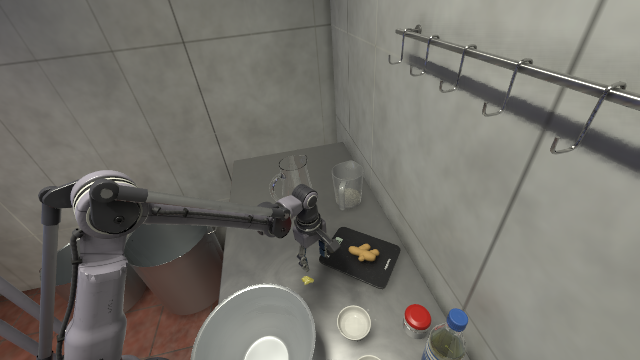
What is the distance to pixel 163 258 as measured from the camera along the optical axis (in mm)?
1742

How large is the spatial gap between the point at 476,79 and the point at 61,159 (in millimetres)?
1852

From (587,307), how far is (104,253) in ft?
2.109

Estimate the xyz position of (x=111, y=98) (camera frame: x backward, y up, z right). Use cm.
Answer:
(-127.6, 38.6, -98.8)

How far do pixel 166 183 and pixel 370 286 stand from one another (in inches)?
53.34

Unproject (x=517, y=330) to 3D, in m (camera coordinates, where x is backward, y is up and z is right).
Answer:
(-0.460, -0.257, 0.337)

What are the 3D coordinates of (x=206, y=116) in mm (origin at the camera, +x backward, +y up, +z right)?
(-1412, 333, -595)

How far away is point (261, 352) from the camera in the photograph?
0.662m

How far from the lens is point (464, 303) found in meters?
0.605

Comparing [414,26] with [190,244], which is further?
[190,244]

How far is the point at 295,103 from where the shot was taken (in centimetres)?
146.8

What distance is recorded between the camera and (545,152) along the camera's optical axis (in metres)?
0.352

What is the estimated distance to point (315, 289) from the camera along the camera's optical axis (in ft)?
2.584

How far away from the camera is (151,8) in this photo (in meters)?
1.117

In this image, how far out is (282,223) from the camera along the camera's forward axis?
0.544 meters

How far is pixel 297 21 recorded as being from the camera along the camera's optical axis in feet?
4.097

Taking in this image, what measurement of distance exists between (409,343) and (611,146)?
0.576 metres

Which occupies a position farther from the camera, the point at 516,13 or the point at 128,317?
the point at 128,317

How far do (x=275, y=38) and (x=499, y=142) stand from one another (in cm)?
115.3

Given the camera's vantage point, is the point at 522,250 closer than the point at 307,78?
Yes

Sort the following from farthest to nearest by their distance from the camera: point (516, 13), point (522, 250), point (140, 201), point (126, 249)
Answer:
point (126, 249)
point (522, 250)
point (516, 13)
point (140, 201)

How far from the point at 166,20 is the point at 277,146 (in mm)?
770

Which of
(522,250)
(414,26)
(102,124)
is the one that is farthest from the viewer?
(102,124)
